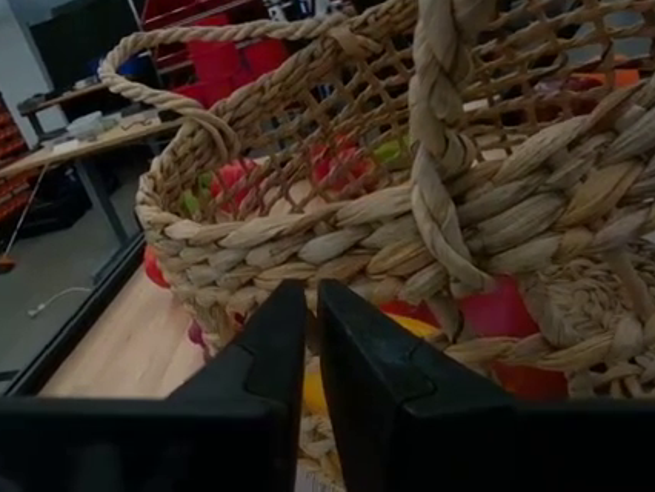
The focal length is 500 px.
* **TCP advance needed to reach the basket near <392, 231> (meters):** 0.008
* **the basket near <392, 231> in-plane gripper correction (meters):** right: 0.017 and up: 0.014
